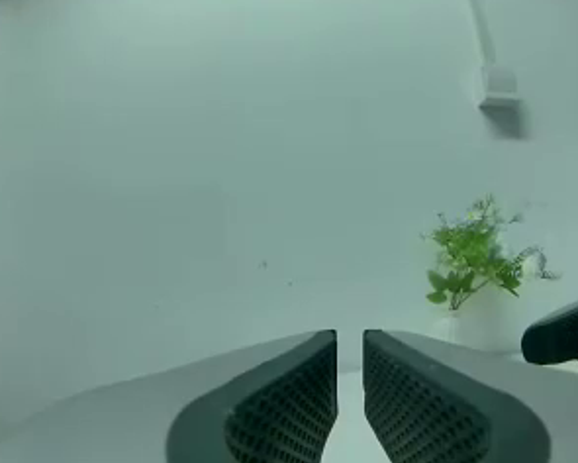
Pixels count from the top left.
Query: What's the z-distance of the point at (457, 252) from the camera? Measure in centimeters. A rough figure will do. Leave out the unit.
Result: 44
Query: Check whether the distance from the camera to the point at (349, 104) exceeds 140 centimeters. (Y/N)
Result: N
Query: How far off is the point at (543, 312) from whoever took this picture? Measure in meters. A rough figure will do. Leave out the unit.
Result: 0.51
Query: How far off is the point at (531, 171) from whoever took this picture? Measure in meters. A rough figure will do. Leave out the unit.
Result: 0.52
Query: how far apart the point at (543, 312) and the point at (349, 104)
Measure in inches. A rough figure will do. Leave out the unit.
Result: 26
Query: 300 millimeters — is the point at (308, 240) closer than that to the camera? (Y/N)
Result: N
